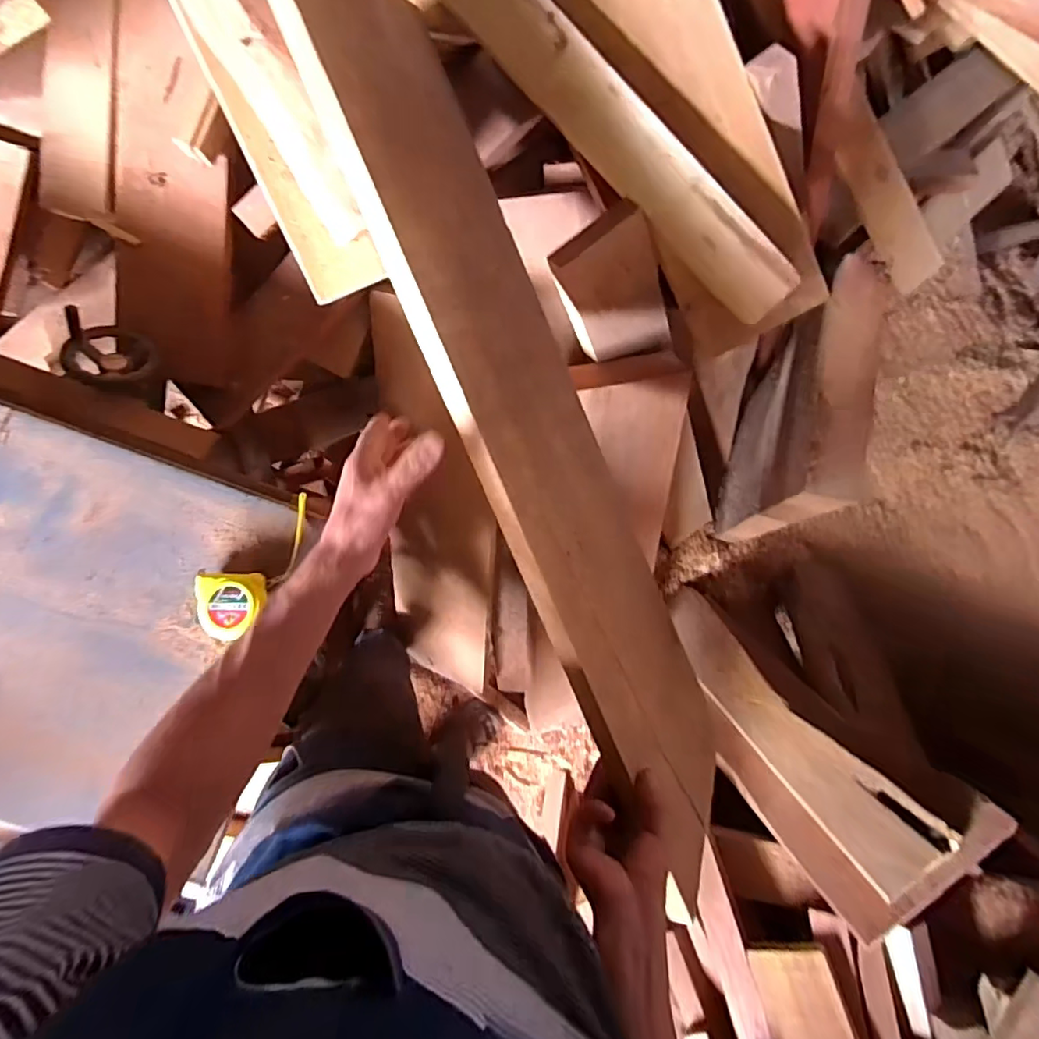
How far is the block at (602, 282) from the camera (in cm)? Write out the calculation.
Edges: (612, 206), (656, 351)
Actual size ≈ 20.9 cm
Apparent size = √((656 − 612)² + (351 − 206)²) = 152 px
Focal length ≈ 570 px
Distance = focal length × actual size / apparent size = 570 × 20.9 / 152 = 78.4 cm
